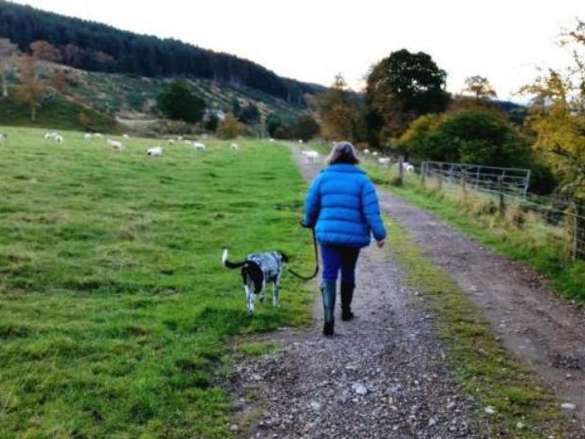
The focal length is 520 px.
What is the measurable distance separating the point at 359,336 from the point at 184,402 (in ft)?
8.59

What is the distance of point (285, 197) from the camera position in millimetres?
21140

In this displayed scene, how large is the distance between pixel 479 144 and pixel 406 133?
40.9ft

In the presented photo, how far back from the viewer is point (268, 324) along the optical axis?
7.28m

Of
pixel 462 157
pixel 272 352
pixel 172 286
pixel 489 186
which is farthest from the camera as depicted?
pixel 462 157

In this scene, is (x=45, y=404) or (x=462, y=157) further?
(x=462, y=157)

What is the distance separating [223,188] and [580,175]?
1540 cm

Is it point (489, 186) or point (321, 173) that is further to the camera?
point (489, 186)

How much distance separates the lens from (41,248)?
10.8 meters

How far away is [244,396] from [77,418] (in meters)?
1.56

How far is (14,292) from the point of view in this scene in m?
8.10

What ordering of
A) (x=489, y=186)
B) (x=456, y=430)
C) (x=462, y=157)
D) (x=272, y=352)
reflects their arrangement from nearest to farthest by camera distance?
(x=456, y=430)
(x=272, y=352)
(x=489, y=186)
(x=462, y=157)

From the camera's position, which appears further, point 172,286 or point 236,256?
point 236,256

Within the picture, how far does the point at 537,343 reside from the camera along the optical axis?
6.68m

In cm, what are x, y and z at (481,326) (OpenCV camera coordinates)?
(265, 150, 724)

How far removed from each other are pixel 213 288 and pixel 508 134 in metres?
40.7

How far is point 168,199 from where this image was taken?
19.0 meters

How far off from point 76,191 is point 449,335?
15019 millimetres

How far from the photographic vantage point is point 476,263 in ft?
36.6

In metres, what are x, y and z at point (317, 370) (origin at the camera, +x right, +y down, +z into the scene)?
(0.29, 1.69, 5.84)

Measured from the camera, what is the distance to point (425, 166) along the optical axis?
1171 inches

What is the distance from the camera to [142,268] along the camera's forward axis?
10012mm

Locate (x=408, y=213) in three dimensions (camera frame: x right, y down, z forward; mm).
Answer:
(4029, -204, 17990)
